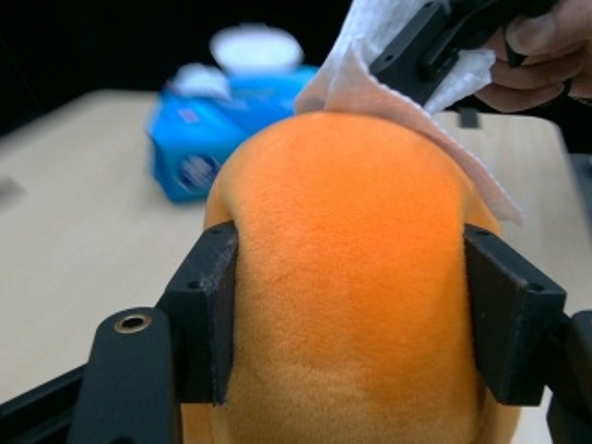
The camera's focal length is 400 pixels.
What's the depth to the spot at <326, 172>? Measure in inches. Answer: 4 inches
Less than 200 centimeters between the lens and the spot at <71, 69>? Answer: Yes
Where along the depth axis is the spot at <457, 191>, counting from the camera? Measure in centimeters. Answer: 10 centimeters
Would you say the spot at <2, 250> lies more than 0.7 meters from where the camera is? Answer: No
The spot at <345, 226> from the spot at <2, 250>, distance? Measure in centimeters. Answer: 34 centimeters
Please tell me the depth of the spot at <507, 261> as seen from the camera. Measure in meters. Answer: 0.08 meters
